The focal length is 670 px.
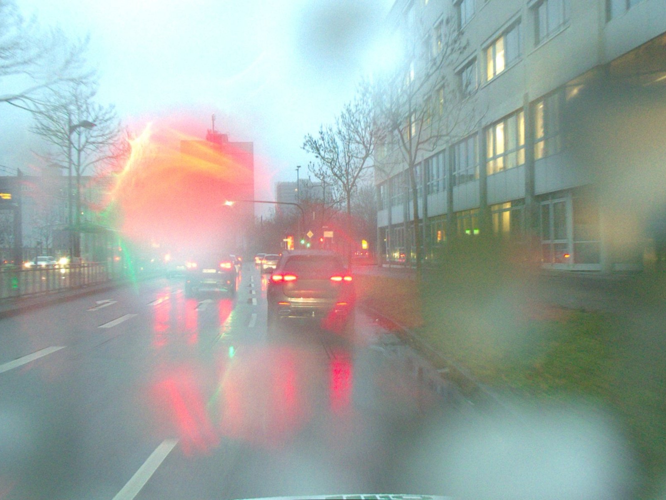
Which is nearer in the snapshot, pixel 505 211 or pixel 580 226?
pixel 580 226

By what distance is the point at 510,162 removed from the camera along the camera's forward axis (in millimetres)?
29349

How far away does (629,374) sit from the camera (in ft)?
22.4

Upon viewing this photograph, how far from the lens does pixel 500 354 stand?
8868 mm

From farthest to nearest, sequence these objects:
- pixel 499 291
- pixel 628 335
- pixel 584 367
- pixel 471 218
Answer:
1. pixel 471 218
2. pixel 499 291
3. pixel 628 335
4. pixel 584 367

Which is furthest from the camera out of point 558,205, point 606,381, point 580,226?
point 558,205

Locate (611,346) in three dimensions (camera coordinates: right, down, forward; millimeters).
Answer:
(3388, 1116, 8131)

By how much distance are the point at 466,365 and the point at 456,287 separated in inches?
442

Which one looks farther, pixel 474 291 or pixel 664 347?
pixel 474 291

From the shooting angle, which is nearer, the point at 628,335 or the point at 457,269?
the point at 628,335

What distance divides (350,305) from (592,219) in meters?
17.0

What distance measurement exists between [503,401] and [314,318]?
6697mm

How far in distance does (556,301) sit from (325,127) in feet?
65.5

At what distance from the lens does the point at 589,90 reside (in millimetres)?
25422

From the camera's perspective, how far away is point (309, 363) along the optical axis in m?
13.2

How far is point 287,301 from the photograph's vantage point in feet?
43.4

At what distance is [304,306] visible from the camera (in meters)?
13.2

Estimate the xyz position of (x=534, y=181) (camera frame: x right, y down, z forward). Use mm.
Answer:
(7887, -2529, 26147)

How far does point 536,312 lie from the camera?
12184mm

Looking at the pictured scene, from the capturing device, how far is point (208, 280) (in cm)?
2495

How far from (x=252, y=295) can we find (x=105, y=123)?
19.1 m

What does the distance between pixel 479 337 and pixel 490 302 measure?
14.8 feet

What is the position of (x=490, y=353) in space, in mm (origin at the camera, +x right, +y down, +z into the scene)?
(2120, 1322, 9000)
